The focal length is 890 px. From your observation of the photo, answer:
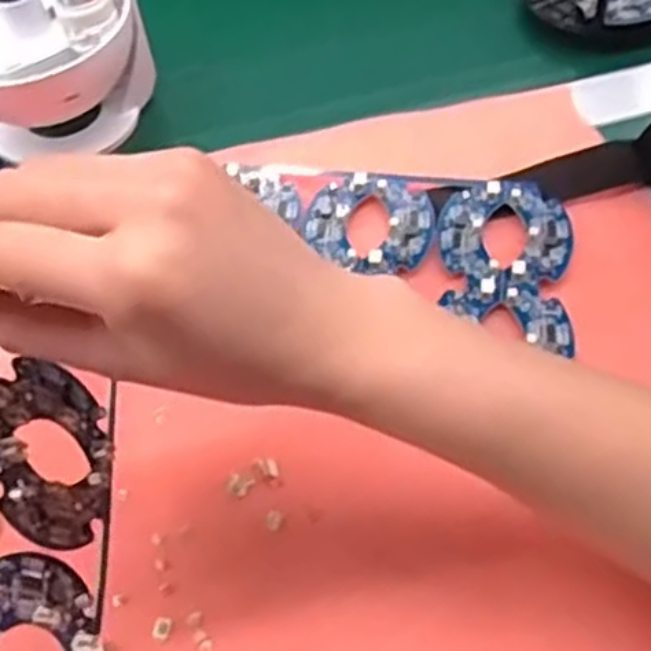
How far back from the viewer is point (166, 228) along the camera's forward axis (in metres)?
0.239

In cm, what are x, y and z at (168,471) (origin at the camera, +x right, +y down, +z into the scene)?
(-6.9, 6.4, 39.5)

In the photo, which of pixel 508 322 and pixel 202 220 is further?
pixel 508 322

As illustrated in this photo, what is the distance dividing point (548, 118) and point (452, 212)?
0.101 m

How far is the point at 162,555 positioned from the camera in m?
0.373

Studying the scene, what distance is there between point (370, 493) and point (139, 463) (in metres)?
0.104

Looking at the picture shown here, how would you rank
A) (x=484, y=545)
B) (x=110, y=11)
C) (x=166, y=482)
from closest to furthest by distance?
(x=484, y=545), (x=166, y=482), (x=110, y=11)

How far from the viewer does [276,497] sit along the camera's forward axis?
0.385 meters

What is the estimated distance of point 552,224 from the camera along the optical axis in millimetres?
456

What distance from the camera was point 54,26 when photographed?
19.49 inches

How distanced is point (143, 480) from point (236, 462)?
0.136ft

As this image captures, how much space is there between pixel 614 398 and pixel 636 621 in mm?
95

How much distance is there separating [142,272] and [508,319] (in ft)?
0.768

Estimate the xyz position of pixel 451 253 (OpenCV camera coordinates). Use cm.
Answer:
(6.3, -3.7, 45.1)

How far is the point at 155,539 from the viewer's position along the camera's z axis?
1.238ft

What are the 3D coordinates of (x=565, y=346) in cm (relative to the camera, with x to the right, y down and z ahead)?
(11.1, 1.0, 41.3)

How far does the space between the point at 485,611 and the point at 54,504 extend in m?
0.166

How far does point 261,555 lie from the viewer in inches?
14.63

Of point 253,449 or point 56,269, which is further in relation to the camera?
point 253,449

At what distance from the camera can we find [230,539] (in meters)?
0.377

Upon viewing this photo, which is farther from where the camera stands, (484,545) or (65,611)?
(484,545)

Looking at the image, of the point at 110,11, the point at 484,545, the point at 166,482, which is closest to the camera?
the point at 484,545

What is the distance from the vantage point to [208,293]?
9.57 inches
